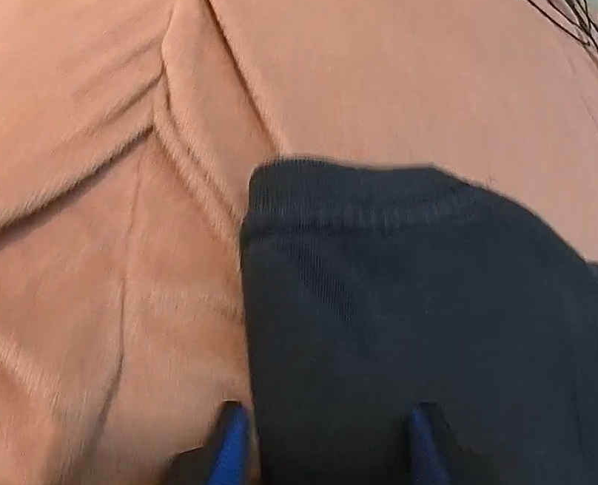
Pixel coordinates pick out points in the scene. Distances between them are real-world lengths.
Operator: What is the direct line distance between the spot at <149, 260> and the spot at <254, 114>?
Robot: 2.8 inches
Operator: 3 inches — is the spot at <149, 260> closer than that to the camera? (yes/no)
Robot: no
Operator: Guess how far the spot at <429, 157> is from the lens.
Robot: 7.7 inches
Operator: How much extra distance from the camera does the spot at <254, 114> have compared with the spot at <238, 206>?
Robot: 0.9 inches
Operator: Of the spot at <274, 137> and the spot at <133, 355>, which lies nearer to the camera?
Robot: the spot at <133, 355>
Operator: In the actual world, the spot at <238, 206> is how far from the spot at <274, 137>?
Robot: 1.3 inches
Operator: Work out how far the spot at <175, 10> is from the camera's viewpoint.
Robot: 6.7 inches
